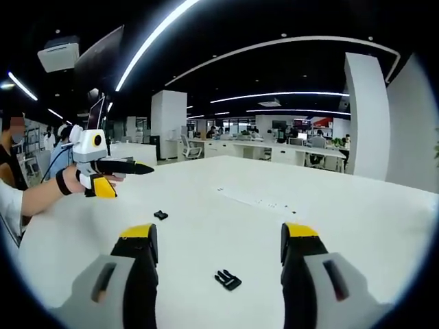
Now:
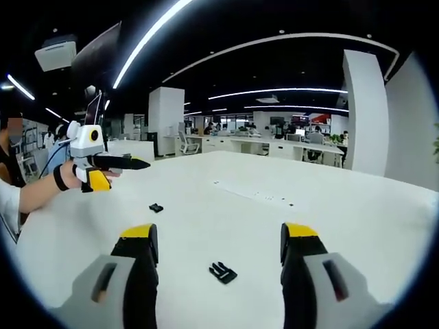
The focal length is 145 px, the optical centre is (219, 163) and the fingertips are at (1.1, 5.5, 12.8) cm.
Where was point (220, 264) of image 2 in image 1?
[225, 272]
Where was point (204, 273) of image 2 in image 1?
[209, 280]
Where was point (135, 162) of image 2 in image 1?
[139, 167]
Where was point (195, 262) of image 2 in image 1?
[199, 269]
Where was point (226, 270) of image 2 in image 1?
[231, 277]
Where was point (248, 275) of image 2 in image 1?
[252, 282]
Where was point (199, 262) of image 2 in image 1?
[203, 269]
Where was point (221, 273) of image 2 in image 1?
[226, 280]
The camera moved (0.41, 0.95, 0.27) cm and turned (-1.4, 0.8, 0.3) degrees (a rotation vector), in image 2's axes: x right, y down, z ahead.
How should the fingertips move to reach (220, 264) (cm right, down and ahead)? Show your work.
Same point in image 1: (225, 272)
Lens distortion: too large to triangulate
Depth by eye ~ 14.8 cm
Right of the camera ~ 0.2 cm
Down from the camera ~ 12.6 cm
Offset = (right, down, depth) - fingertips = (0.2, 12.6, 14.8) - (1.1, 5.5, 12.8) = (-0.9, 7.1, 2.0) cm
Between the fingers? no
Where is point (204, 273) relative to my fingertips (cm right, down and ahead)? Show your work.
Same point in image 1: (209, 280)
Lens distortion: too large to triangulate
Depth by eye ~ 13.8 cm
Right of the camera ~ -1.7 cm
Down from the camera ~ 13.5 cm
Offset = (right, down, depth) - fingertips = (-1.7, 13.5, 13.8) - (1.1, 5.5, 12.8) = (-2.8, 8.0, 1.0) cm
Between the fingers? no
